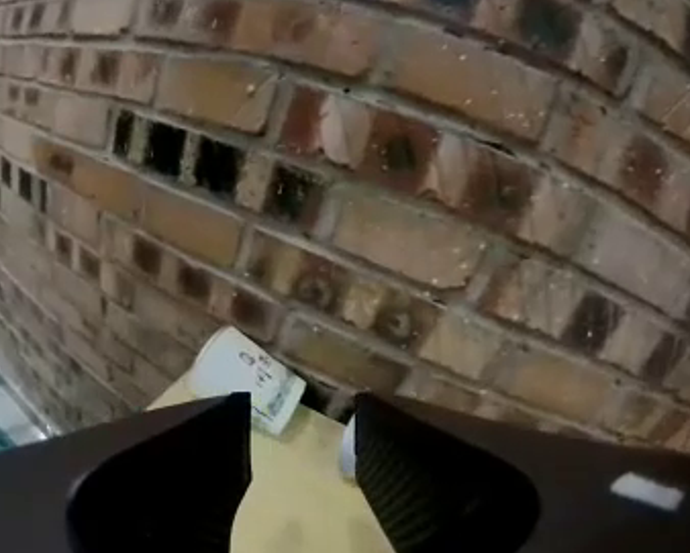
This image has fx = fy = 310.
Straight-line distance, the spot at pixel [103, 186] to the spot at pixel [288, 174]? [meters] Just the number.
0.225
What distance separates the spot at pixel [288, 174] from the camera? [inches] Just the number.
8.9
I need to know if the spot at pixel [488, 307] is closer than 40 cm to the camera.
yes
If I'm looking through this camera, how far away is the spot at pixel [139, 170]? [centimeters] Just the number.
25.1
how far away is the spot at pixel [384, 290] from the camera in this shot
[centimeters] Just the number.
24.6
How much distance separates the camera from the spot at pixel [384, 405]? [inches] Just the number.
3.5
